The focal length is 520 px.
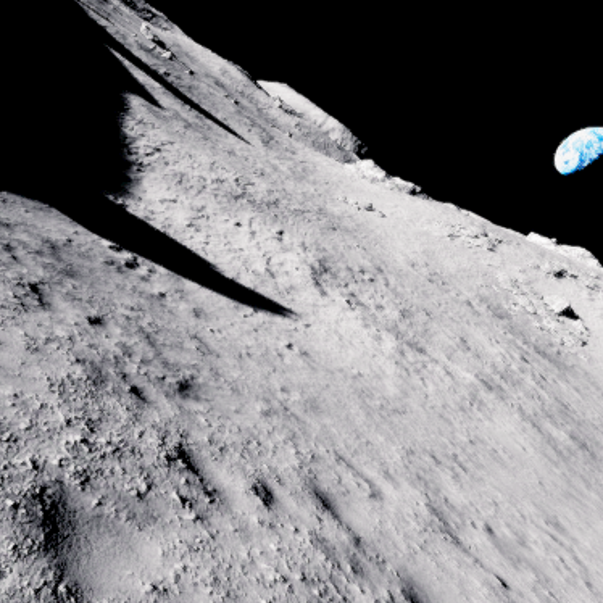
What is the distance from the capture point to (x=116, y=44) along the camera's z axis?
62.2 m

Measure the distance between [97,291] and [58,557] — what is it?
777 cm

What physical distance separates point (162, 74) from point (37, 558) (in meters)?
70.3

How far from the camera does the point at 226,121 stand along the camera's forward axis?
66.1 m

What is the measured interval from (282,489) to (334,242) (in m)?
30.7

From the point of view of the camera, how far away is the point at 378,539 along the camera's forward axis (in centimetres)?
644

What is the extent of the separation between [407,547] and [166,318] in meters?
6.95

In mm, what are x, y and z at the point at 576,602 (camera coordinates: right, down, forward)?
(4205, 4687, 8342)

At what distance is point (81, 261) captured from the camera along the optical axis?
453 inches

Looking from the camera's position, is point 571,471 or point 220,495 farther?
point 571,471

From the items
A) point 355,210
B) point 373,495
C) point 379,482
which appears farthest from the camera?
point 355,210

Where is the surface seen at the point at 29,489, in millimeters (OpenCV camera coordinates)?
(-1919, 1326, 3290)

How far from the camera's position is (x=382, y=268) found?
1444 inches

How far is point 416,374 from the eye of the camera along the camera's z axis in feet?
66.0

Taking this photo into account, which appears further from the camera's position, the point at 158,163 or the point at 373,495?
the point at 158,163

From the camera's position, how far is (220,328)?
13255mm

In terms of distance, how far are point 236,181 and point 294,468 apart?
32405mm

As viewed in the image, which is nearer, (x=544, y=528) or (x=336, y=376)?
(x=544, y=528)

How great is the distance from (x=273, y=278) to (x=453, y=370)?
28.5 feet

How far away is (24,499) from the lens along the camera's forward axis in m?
3.17

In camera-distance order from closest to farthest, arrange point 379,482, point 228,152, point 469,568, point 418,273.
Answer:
point 469,568, point 379,482, point 418,273, point 228,152

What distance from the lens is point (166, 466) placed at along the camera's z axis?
493cm

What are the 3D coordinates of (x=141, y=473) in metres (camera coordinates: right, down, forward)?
(-1.48, 1.59, 4.49)
